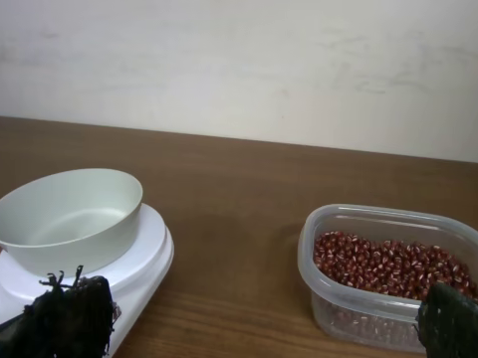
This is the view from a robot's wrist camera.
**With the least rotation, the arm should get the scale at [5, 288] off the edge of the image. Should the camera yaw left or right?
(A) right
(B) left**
(A)

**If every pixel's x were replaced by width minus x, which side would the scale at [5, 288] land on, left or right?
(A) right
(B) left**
(A)

